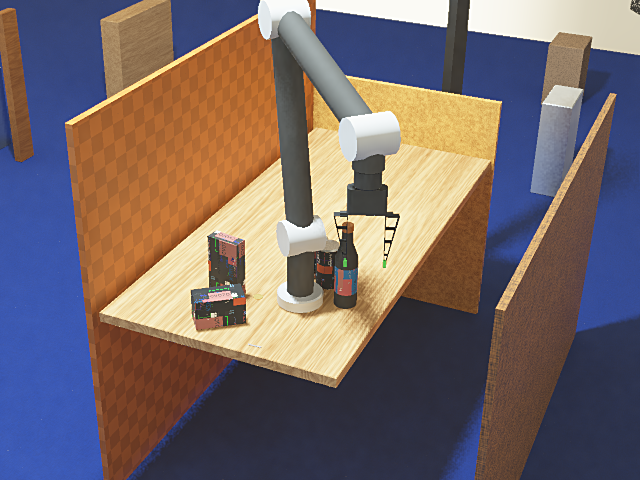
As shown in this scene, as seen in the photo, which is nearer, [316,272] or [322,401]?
[316,272]

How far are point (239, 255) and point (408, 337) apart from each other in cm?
117.9

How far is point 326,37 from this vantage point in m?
6.607

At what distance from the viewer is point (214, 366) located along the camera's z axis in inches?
131.07

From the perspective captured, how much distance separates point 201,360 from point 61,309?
0.756 meters

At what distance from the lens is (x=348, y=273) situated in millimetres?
2553

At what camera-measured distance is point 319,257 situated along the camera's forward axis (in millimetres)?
2642

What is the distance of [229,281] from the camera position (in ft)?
8.603

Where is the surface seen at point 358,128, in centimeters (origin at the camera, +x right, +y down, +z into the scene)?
(7.7, -22.4, 202.6)

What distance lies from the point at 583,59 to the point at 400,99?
7.647 ft

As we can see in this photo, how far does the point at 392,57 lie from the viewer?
6.281 meters

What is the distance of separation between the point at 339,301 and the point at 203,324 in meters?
0.356

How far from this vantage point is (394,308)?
3.759 metres

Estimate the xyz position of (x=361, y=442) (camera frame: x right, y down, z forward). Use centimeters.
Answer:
(12.7, 62.0, 309.2)

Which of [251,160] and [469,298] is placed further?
[469,298]

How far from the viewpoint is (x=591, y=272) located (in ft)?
13.189

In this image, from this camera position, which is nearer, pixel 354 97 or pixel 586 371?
pixel 354 97
